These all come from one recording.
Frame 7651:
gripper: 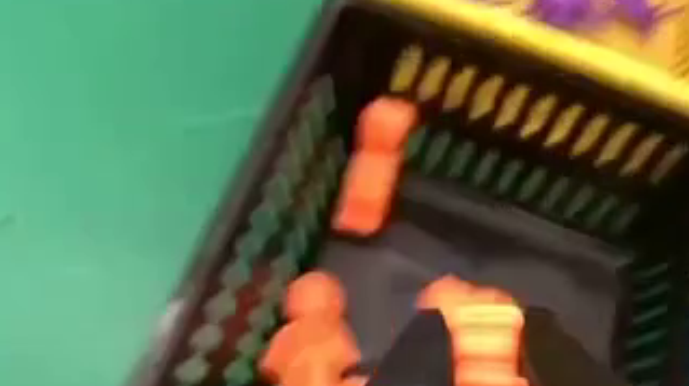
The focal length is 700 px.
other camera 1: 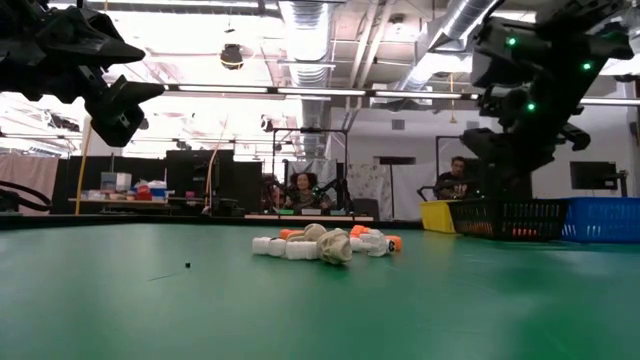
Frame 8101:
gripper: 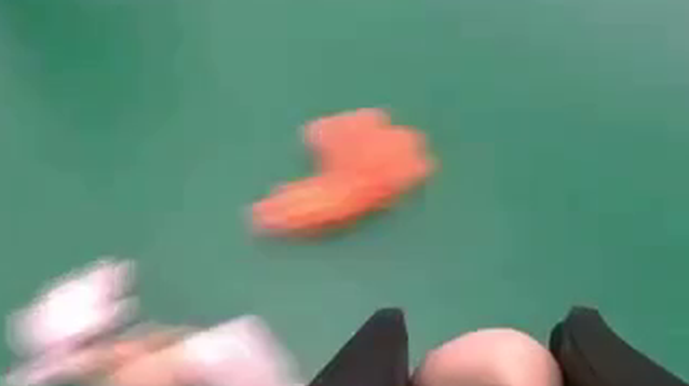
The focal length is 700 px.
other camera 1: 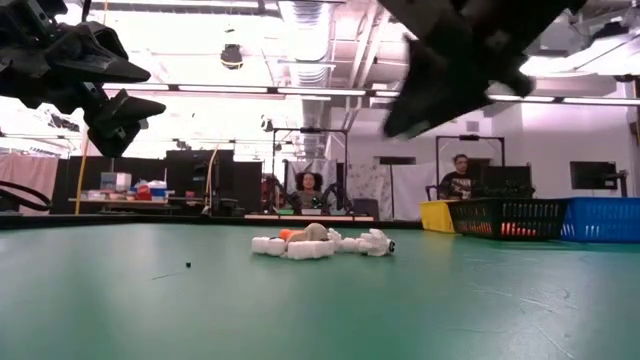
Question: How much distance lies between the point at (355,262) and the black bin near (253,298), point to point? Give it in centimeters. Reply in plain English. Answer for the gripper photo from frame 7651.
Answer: Best guess: 4 cm.

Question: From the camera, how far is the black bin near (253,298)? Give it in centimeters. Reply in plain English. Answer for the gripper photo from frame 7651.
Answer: About 15 cm.

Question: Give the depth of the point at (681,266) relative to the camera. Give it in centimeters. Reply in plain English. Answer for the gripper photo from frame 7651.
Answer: It's 17 cm away.

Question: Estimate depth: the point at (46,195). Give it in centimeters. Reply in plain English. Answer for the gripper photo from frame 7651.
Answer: Depth: 21 cm.

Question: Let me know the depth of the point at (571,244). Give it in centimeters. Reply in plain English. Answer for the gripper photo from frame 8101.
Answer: About 23 cm from the camera.

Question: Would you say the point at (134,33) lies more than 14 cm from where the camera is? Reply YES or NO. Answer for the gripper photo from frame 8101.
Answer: YES

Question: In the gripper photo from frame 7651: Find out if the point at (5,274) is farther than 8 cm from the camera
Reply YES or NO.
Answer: YES

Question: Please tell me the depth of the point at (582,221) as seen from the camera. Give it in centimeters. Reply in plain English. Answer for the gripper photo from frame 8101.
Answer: Estimated at 24 cm.

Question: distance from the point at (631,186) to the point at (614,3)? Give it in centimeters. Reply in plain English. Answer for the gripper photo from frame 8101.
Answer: Roughly 11 cm in a straight line.

